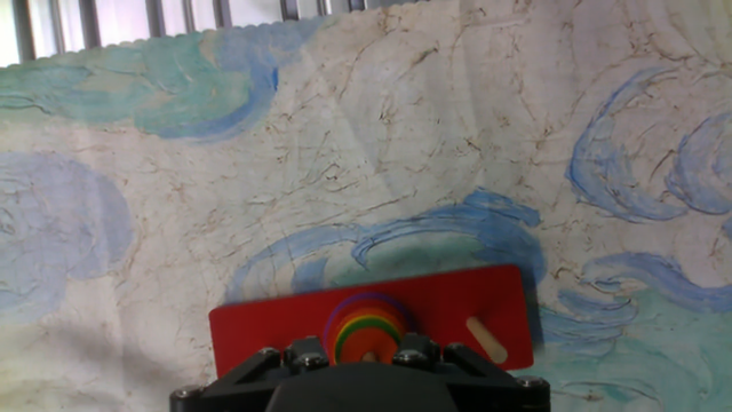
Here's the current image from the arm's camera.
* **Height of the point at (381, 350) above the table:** 2.8in
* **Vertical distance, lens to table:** 11.9in
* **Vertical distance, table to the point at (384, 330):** 2.7in
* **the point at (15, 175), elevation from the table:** 0.0in
